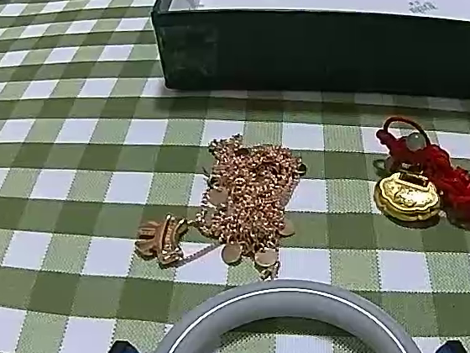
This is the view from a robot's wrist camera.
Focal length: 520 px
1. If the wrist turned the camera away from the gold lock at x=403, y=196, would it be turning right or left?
Left.
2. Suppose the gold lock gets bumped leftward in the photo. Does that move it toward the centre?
Yes.
